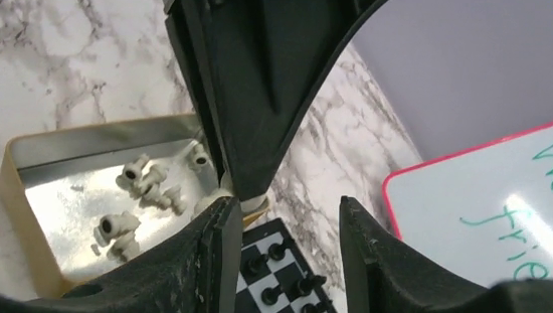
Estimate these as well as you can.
For the log: distance between the surface at (393,22) and the surface at (138,172)? In millimeters, please. Answer in JSON. Answer: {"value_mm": 562}
depth from camera for the surface at (524,144)
In millimeters, please. Answer in JSON. Answer: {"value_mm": 529}
Which one is closer up, the surface at (401,123) or the surface at (171,183)? Answer in JSON. Answer: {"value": "surface at (171,183)"}
From where this photo was taken, how far away is the surface at (393,22)? In millimeters, please. Answer in JSON. Answer: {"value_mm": 766}
